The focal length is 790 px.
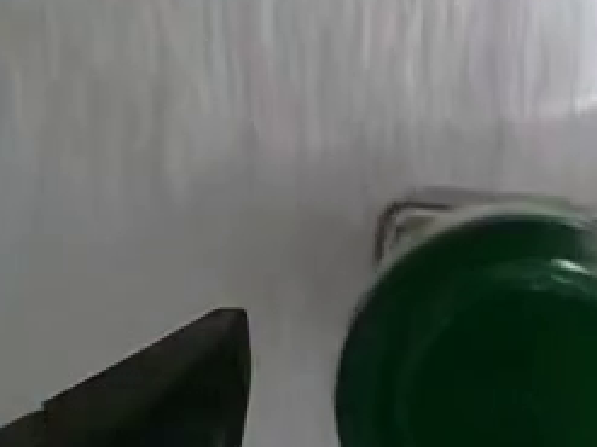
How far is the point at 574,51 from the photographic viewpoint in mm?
183

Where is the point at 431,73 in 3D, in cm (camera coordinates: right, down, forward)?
(3.3, -3.7, 19.0)

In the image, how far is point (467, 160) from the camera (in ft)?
0.621

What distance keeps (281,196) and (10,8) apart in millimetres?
84

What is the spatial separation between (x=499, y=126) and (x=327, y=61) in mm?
45

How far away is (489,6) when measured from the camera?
186 millimetres

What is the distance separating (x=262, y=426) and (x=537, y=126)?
10.2 centimetres

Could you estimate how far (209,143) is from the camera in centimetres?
20.2

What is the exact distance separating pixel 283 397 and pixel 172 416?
0.120 m

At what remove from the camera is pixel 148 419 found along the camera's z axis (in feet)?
0.261

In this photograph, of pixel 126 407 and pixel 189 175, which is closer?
pixel 126 407

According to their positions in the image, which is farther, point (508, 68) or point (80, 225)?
point (80, 225)

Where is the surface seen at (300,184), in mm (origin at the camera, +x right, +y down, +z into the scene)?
(1, -10, 198)

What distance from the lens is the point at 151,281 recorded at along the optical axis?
0.678ft

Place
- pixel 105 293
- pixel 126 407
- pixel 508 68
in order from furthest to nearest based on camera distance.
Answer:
pixel 105 293, pixel 508 68, pixel 126 407

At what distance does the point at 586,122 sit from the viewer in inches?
7.20

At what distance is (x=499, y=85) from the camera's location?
18.7 cm
